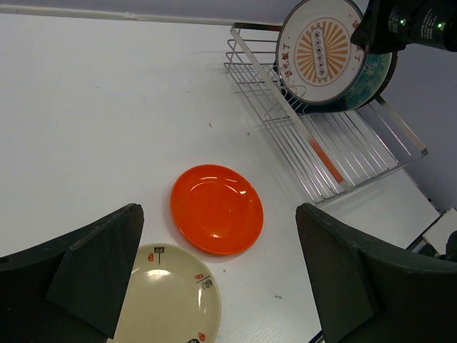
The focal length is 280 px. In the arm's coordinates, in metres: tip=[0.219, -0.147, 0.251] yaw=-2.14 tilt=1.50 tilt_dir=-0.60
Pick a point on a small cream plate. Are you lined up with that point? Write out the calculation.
Small cream plate: pixel (172, 301)
Going straight down, the gripper lands at: (150, 296)
Error right in the picture ≈ 0.027 m
Error up in the picture ≈ -0.004 m
Picture right, in the arm's axes = (cos(yaw), sin(yaw)) = (cos(-2.14), sin(-2.14)) = (-0.539, -0.842)
Picture up, in the arm's axes = (-sin(yaw), cos(yaw)) = (0.842, -0.539)
Move = error right · picture right + error up · picture up = 0.027 · (-0.539, -0.842) + (-0.004) · (0.842, -0.539) = (-0.018, -0.021) m
Target = tip + move = (0.219, -0.147) + (-0.018, -0.021) = (0.201, -0.168) m
Length of the move = √((-0.018)² + (-0.021)²) = 0.028 m
Lined up (within 0.02 m)? 0.028 ≥ 0.02, so no
